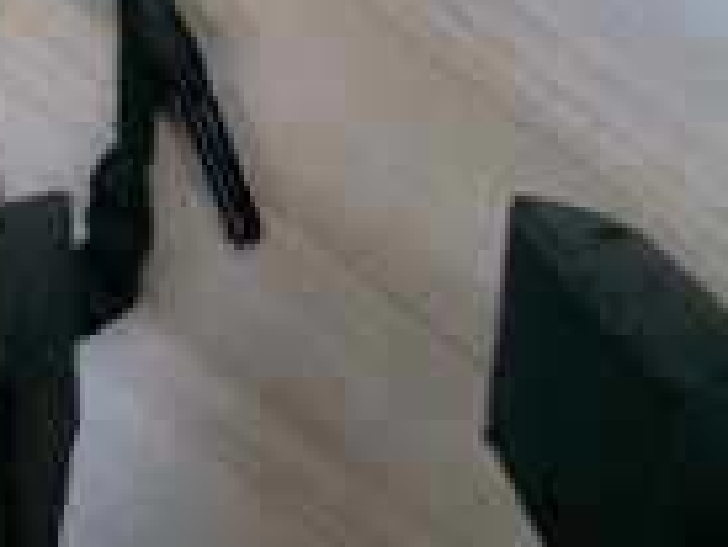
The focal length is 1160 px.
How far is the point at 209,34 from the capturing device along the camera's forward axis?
0.13 m

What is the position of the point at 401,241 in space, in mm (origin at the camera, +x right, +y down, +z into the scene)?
(4, -4, 138)

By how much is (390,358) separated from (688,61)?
1.88 inches

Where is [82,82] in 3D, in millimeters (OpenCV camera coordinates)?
(-34, -23, 134)

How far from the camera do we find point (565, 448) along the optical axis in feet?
0.30

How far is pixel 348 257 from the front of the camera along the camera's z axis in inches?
5.41

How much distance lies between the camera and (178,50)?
0.418ft

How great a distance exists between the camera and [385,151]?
13.6 centimetres

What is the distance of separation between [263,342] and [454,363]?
0.074ft

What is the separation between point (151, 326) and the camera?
0.451 ft

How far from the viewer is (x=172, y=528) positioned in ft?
0.46

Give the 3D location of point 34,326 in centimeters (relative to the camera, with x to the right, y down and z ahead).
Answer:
(-2.4, 0.4, 8.2)

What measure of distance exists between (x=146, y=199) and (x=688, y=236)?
2.45 inches

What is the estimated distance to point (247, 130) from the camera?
13.5 centimetres

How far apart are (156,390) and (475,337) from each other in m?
0.04

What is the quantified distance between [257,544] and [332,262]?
0.117 ft

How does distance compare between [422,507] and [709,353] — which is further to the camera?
[422,507]

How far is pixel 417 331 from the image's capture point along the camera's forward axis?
13.9 centimetres

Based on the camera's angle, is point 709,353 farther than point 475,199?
No
